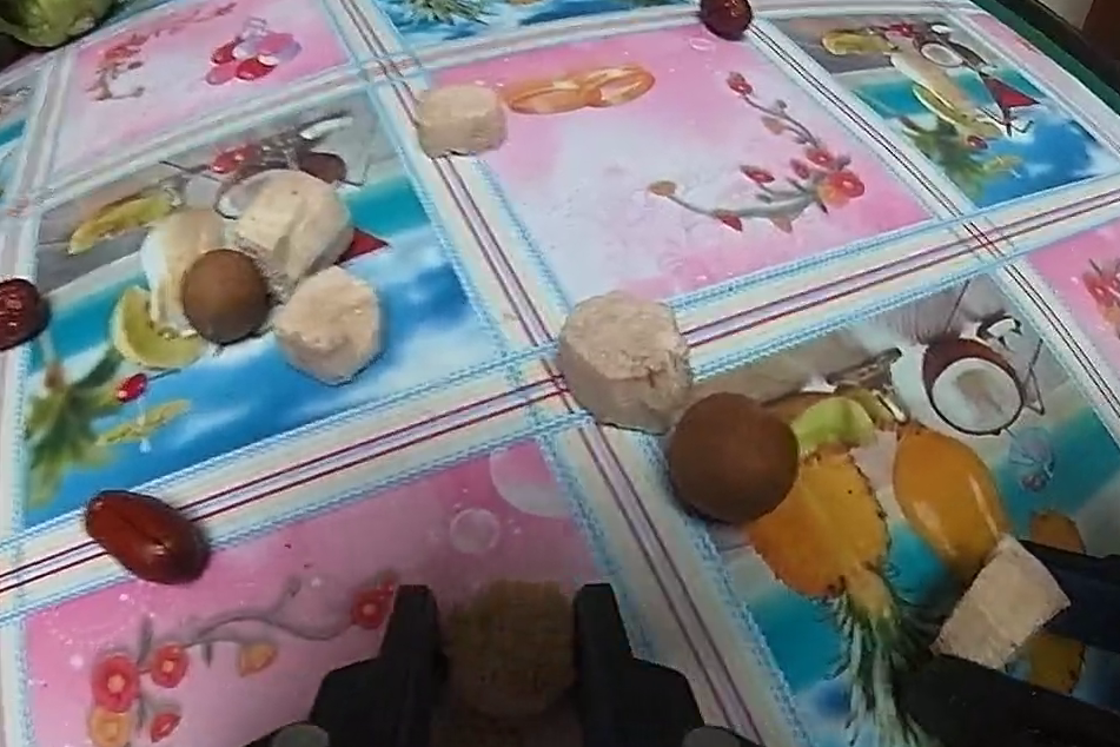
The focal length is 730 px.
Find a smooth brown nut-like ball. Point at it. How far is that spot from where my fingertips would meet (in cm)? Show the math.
Where the fingertips would meet: pixel (496, 616), depth ≈ 13.1 cm
Smooth brown nut-like ball: pixel (731, 456), depth ≈ 12.5 cm
Ahead = object depth - fingertip depth = 12.5 - 13.1 = -0.6 cm
Right of the fingertips ≈ 4.2 cm
Down from the fingertips ≈ -3.0 cm
Total distance = √(ahead² + right² + down²) = √((-0.6)² + 4.2² + (-3.0)²) = 5.2 cm
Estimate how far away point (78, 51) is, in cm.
28.8
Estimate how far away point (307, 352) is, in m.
0.155
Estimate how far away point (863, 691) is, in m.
0.118
